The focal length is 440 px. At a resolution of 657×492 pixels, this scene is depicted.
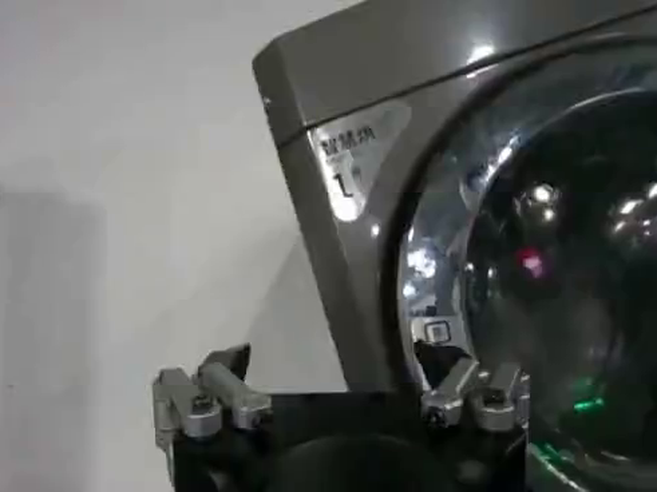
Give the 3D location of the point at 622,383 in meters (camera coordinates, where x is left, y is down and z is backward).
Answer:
(-0.327, 0.153, -0.494)

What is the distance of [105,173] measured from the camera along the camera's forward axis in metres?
1.179

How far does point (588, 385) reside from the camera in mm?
496

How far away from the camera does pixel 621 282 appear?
50.9 centimetres

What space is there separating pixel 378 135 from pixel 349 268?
155mm

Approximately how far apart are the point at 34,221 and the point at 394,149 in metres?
1.085

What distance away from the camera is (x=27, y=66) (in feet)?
4.156

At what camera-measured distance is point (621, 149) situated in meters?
0.493

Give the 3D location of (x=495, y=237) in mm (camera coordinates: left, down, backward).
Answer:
(-186, -9, -498)

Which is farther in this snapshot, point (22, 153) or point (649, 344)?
point (22, 153)

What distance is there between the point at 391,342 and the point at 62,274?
0.990 m

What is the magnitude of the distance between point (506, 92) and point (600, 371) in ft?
1.077

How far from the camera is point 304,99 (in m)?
0.523

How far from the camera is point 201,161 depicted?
1.171 meters

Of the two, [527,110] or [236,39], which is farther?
[236,39]

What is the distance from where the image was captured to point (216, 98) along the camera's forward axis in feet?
3.970

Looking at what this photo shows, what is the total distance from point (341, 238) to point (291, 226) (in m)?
0.634

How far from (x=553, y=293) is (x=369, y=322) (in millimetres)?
216

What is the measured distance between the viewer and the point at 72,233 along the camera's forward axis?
1.146 metres

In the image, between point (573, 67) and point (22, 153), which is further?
point (22, 153)

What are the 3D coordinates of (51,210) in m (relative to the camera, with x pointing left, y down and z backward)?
(0.746, -0.095, -1.163)
